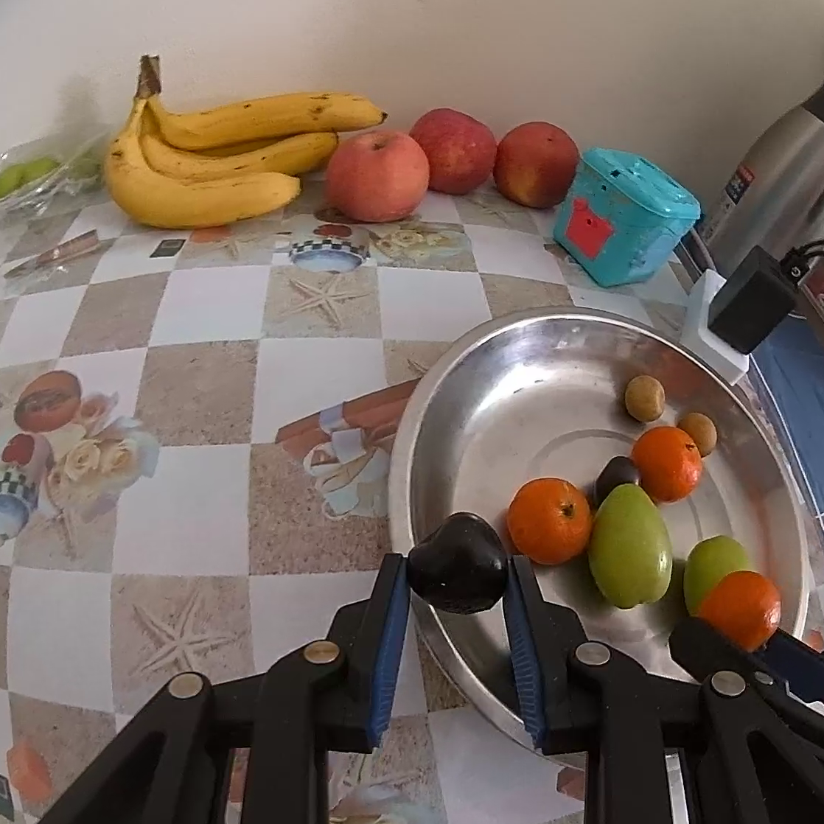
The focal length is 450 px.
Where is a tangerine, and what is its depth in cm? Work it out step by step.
Position in the image: (551, 522)
Edges: (530, 480), (567, 559)
Size in pixels = √((567 - 530)² + (559 - 480)²) = 87 px
True size ≈ 3.6 cm
Depth = focal length × true size / size in pixels = 450 × 3.6 / 87 = 18.6 cm
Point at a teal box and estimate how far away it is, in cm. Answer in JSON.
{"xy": [625, 216], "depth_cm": 25.9}
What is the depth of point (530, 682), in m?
0.080
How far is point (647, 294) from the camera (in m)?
0.325
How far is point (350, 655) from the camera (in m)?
0.078
